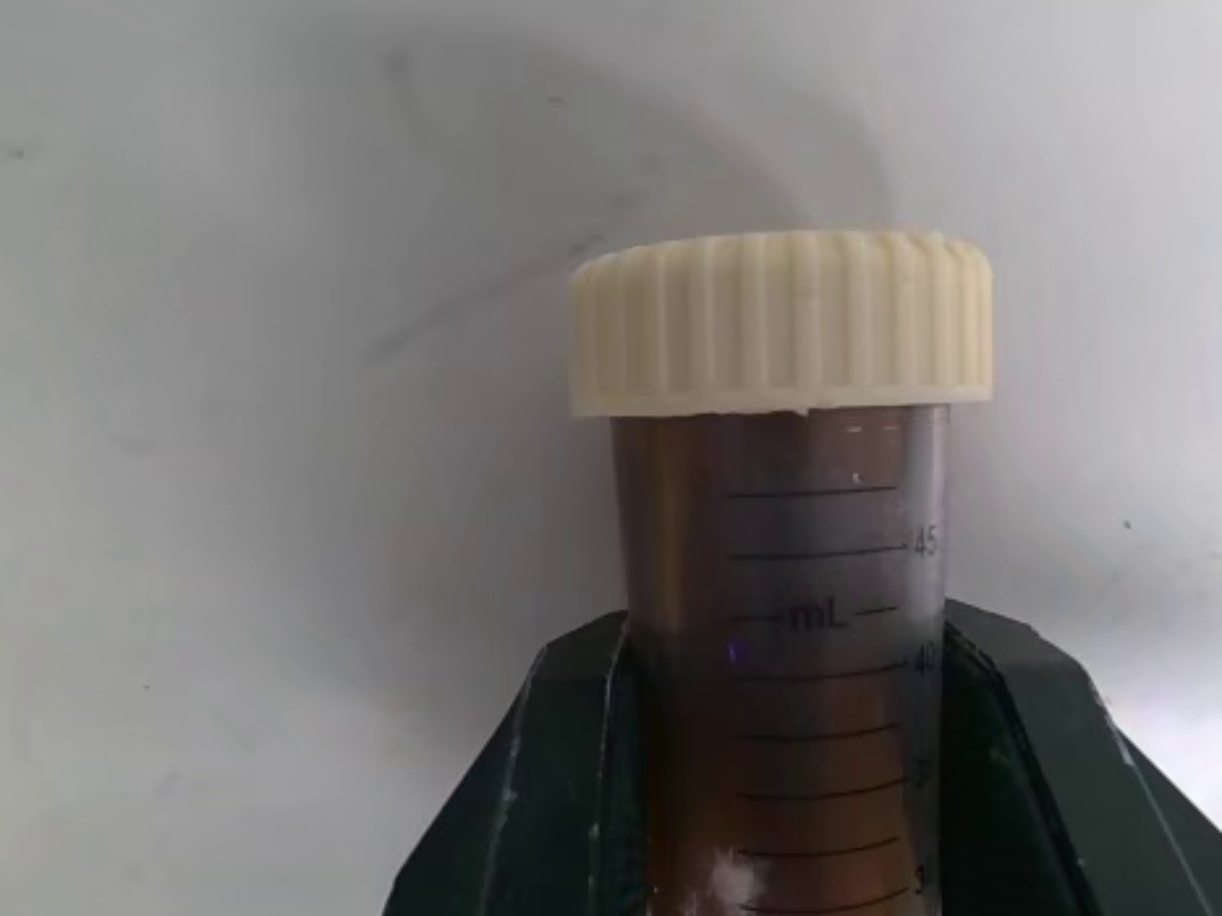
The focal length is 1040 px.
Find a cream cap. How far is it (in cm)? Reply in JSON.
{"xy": [783, 323], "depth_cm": 7.2}
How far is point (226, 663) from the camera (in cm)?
10.6
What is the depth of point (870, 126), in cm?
9.2
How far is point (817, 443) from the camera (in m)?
0.075
